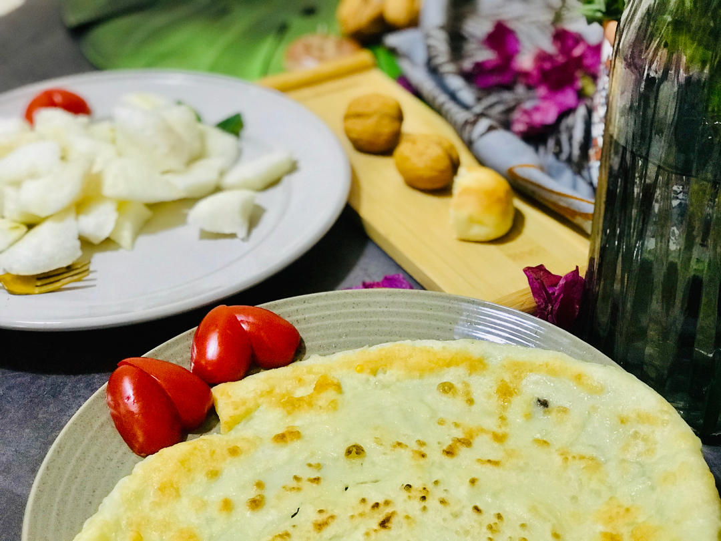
The halved cherry tomato at (178, 388) — depth?
Answer:
40.2 centimetres.
Width of the bread roll at (481, 205) greater than 2 centimetres?
Answer:
Yes.
Estimate the camera's range to the red cherry tomato at (142, 411).
Answer:
39.6 centimetres.
Distance from the walnut at (426, 161) to the chopped white vegetable at (152, 138)?
Answer:
13.1 centimetres.
Give me a length estimate for the red cherry tomato at (142, 411).
Answer:
3.3 centimetres.
